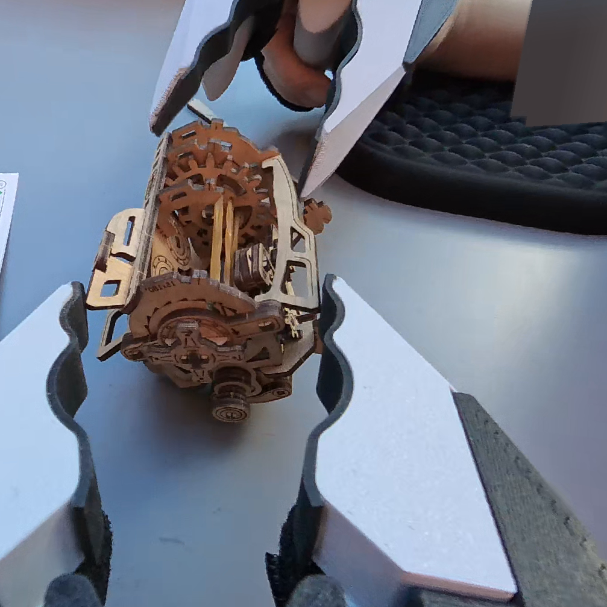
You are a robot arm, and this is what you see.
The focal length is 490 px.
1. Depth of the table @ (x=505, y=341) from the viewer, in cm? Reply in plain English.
The estimated depth of the table @ (x=505, y=341) from the camera is 24.0 cm.
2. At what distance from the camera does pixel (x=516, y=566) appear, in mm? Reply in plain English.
Pixel (x=516, y=566) appears at a camera distance of 68 mm.
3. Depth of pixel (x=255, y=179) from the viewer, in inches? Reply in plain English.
Along the camera's viewing axis, pixel (x=255, y=179) is 6.9 in out.
